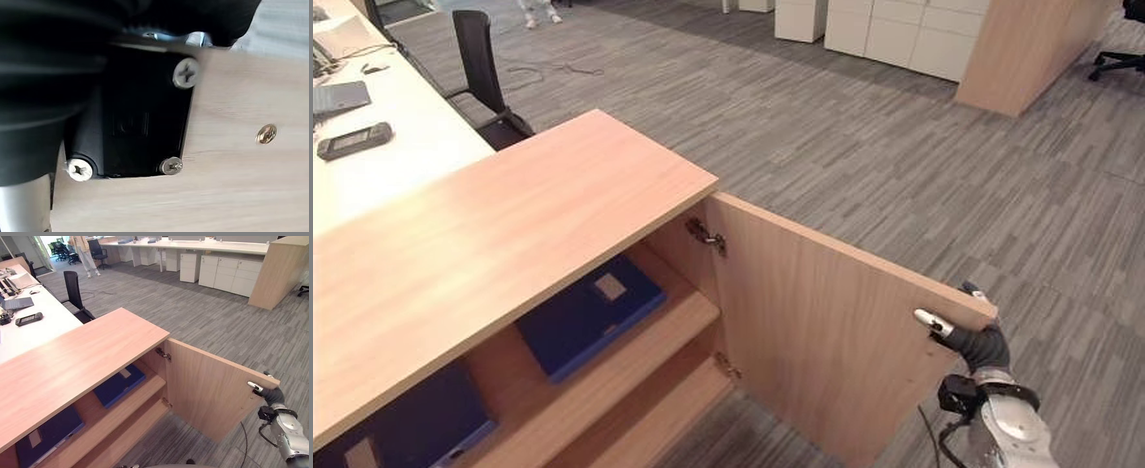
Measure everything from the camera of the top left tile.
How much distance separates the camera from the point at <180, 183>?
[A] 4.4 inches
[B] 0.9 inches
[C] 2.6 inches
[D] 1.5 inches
[A] 4.4 inches

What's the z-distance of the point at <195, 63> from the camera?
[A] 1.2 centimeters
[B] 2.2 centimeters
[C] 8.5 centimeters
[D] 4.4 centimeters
[C] 8.5 centimeters

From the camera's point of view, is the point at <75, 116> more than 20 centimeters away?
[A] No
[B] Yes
[A] No

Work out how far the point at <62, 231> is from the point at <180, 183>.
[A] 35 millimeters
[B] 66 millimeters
[B] 66 millimeters

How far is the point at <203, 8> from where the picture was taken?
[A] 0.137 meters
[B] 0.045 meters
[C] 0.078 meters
[C] 0.078 meters

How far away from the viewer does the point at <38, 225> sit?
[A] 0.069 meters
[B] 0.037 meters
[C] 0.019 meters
[A] 0.069 meters

